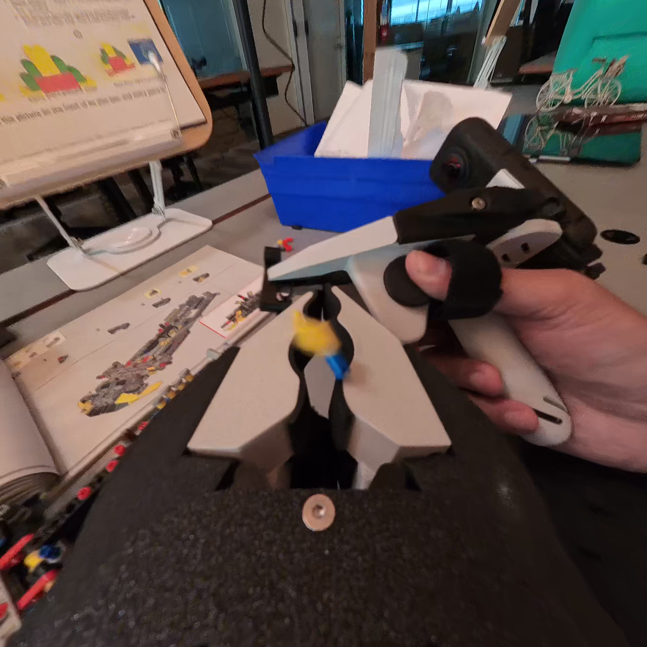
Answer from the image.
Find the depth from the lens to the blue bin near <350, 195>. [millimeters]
Close to 348mm.
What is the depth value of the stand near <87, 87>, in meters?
Depth: 0.31m.
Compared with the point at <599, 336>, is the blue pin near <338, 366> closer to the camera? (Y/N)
Y.
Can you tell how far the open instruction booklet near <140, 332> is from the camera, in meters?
0.29m, roughly.
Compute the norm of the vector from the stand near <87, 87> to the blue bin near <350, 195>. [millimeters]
I'd say 321mm.
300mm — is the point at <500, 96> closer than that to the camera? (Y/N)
N.
